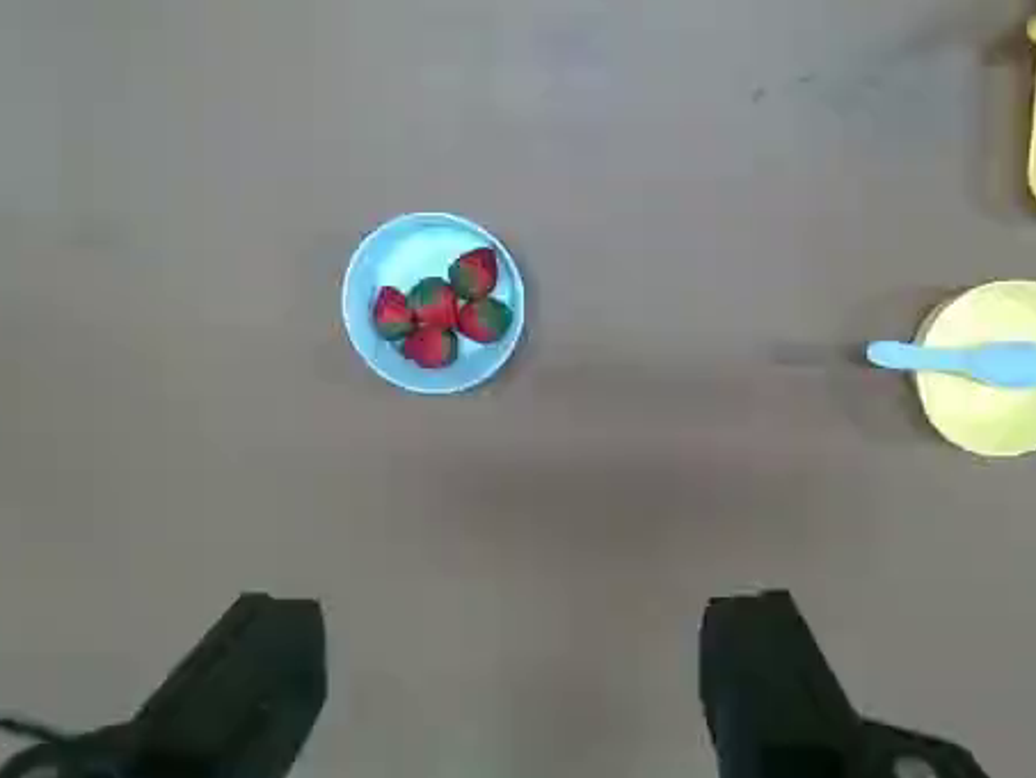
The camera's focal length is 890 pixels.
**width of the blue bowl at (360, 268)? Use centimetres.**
12.1cm

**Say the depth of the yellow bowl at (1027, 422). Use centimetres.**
59.9cm

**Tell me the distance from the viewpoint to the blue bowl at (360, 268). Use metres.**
0.585m

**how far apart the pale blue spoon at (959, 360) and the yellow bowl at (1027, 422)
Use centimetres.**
6.9cm

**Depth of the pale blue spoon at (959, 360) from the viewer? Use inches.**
23.1in

